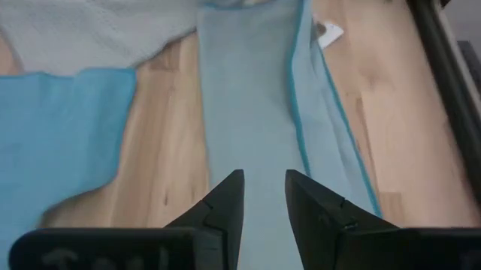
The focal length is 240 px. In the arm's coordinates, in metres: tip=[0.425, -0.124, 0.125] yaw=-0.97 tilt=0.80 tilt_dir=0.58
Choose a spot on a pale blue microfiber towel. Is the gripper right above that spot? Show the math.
Pale blue microfiber towel: pixel (278, 130)
Where the gripper would land: (248, 217)
Error right in the picture ≈ 0.033 m
Error up in the picture ≈ 0.092 m
Picture right, in the arm's axes = (cos(yaw), sin(yaw)) = (cos(-0.97), sin(-0.97)) = (0.565, -0.825)
Picture up, in the arm's axes = (-sin(yaw), cos(yaw)) = (0.825, 0.565)
Move = error right · picture right + error up · picture up = 0.033 · (0.565, -0.825) + 0.092 · (0.825, 0.565) = (0.095, 0.025) m
New position = tip + move = (0.425, -0.124) + (0.095, 0.025) = (0.520, -0.099) m
Length of the move = √(0.095² + 0.025²) = 0.098 m
Lined up (within 0.02 m)? 0.098 ≥ 0.02, so no
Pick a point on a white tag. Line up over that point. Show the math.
White tag: pixel (334, 31)
Where the gripper would land: (248, 217)
Error right in the picture ≈ 0.117 m
Error up in the picture ≈ 0.242 m
Picture right, in the arm's axes = (cos(yaw), sin(yaw)) = (cos(-0.97), sin(-0.97)) = (0.565, -0.825)
Picture up, in the arm's axes = (-sin(yaw), cos(yaw)) = (0.825, 0.565)
Move = error right · picture right + error up · picture up = 0.117 · (0.565, -0.825) + 0.242 · (0.825, 0.565) = (0.266, 0.040) m
New position = tip + move = (0.425, -0.124) + (0.266, 0.040) = (0.691, -0.084) m
Length of the move = √(0.266² + 0.040²) = 0.269 m
Already lined up (within 0.02 m)? 0.269 ≥ 0.02, so no
